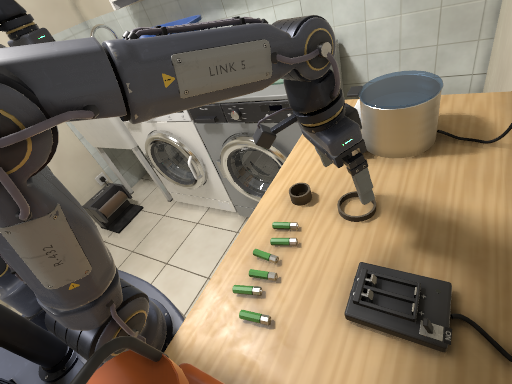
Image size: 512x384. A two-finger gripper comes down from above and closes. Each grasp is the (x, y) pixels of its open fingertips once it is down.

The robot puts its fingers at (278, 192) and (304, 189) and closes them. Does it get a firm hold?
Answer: No

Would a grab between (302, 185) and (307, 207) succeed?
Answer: Yes

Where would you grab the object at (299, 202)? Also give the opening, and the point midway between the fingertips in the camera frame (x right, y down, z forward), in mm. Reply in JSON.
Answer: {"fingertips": [[286, 200], [316, 192]], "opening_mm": 65, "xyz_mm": [94, 10, 609]}

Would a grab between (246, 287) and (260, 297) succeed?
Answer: No

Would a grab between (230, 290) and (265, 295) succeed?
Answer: Yes

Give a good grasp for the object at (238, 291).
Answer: [[245, 301], [250, 282]]

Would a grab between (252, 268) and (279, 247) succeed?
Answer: No

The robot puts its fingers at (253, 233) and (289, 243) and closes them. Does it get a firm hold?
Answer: No

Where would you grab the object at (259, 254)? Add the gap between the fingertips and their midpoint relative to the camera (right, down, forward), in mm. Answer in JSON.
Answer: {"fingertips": [[261, 266], [270, 249]], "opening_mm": 36, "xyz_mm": [18, 118, 522]}

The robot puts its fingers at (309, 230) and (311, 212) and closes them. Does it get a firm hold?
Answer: No

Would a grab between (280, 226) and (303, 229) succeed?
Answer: No

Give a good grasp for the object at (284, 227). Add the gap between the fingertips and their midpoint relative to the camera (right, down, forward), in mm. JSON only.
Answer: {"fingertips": [[283, 237], [285, 218]], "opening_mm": 46, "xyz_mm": [55, 69, 562]}

